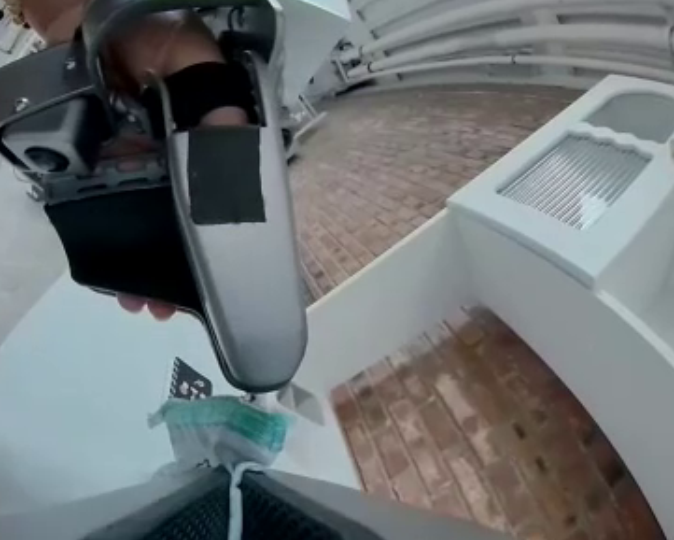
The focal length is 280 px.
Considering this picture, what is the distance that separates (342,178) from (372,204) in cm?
46.9

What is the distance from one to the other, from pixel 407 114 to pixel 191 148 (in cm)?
218.8

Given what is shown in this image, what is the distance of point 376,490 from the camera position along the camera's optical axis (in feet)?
1.643

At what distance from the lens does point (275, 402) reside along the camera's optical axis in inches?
16.95

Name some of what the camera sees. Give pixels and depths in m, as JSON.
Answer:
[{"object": "zipper pouch", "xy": [217, 425], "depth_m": 0.080}]

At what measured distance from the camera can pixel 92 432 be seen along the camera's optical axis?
160mm

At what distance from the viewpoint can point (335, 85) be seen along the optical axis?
11.215ft

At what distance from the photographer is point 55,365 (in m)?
0.166

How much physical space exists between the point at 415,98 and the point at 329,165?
87.5 centimetres

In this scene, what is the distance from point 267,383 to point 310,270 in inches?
45.18

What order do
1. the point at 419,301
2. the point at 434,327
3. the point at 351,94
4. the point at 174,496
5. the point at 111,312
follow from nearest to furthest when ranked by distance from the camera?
the point at 174,496, the point at 111,312, the point at 419,301, the point at 434,327, the point at 351,94

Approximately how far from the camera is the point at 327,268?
117.7 cm

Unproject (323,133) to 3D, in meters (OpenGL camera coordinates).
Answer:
(-0.073, 1.300, -2.711)

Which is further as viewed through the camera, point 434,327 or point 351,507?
point 434,327

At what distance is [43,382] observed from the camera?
0.145 meters

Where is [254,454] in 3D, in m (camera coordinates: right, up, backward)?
(-0.023, -0.058, -0.073)

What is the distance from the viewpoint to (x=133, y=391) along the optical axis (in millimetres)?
237

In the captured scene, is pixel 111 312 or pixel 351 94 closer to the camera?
pixel 111 312
